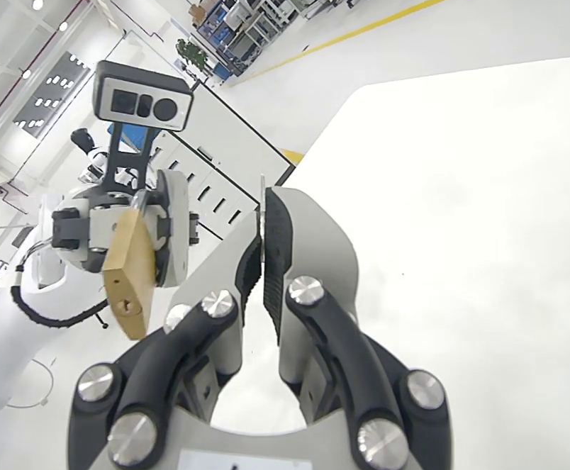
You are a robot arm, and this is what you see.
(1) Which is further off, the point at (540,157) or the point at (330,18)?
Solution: point at (330,18)
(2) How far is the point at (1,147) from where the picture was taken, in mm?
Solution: 5374
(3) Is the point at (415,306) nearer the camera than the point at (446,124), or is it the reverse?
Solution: point at (415,306)
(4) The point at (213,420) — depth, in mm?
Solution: 424
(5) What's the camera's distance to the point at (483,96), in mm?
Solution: 377
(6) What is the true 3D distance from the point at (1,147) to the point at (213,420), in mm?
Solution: 7259
